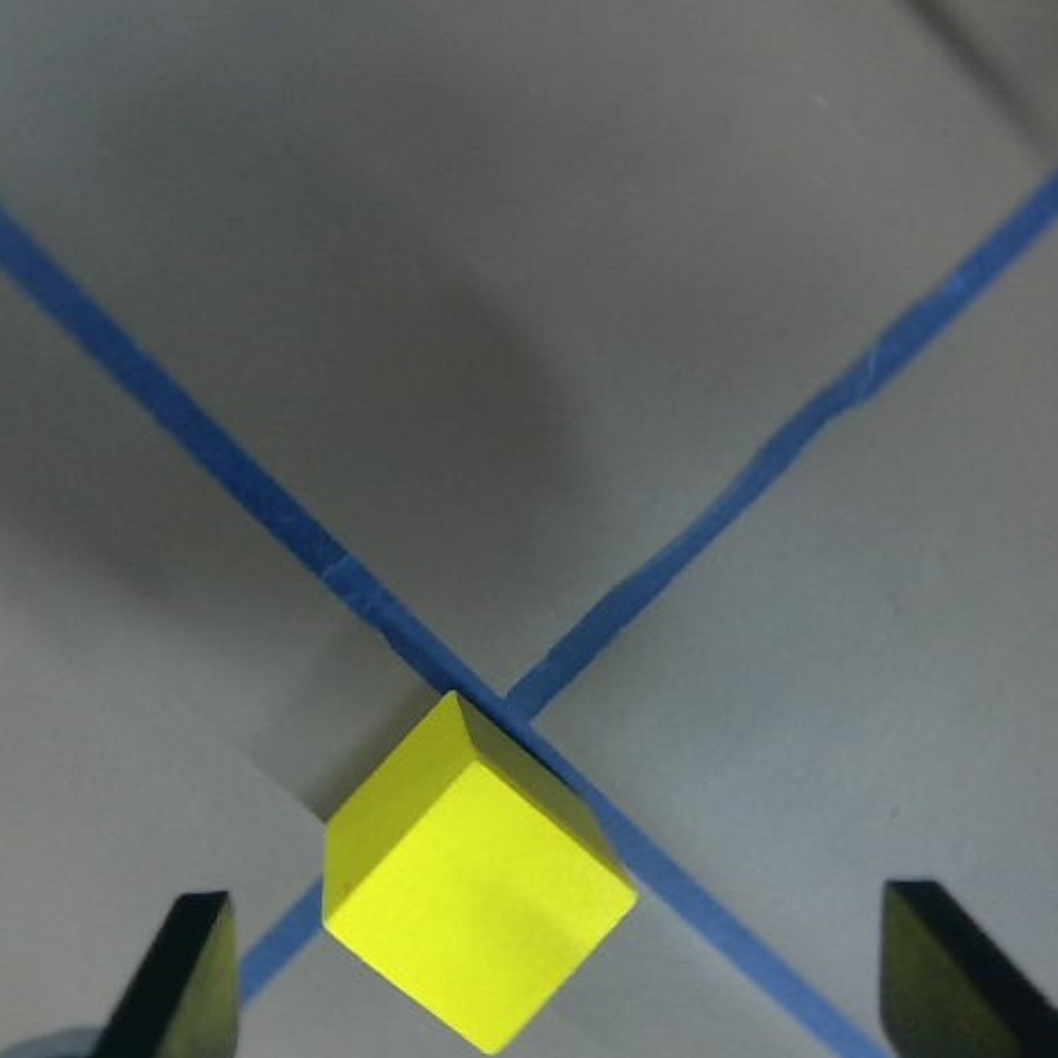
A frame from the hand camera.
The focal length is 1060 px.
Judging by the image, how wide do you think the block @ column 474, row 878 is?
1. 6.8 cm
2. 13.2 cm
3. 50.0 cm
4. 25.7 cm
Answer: 1.
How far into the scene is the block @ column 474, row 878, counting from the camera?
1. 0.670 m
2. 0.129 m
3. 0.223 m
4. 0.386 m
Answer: 3.
